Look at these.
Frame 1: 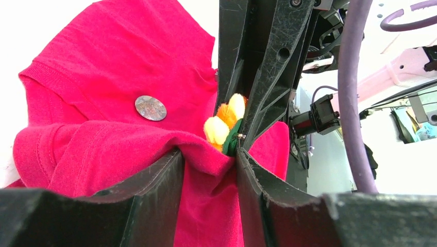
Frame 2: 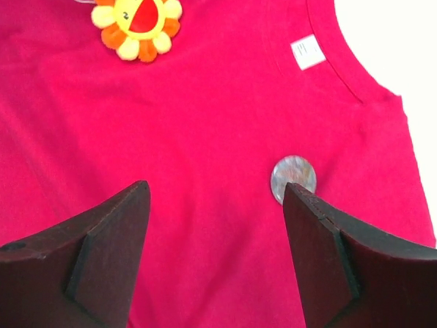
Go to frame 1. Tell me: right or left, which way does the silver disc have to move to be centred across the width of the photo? Right.
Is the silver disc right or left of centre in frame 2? Right.
